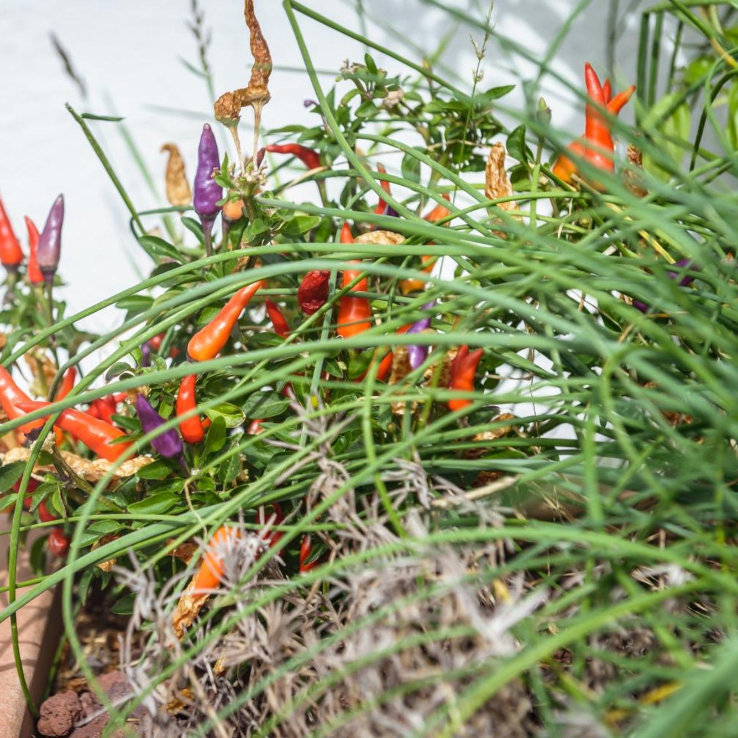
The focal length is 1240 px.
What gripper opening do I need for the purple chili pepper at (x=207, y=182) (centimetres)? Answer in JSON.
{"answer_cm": 0.9}
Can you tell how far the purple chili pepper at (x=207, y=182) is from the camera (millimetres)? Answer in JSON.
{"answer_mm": 454}
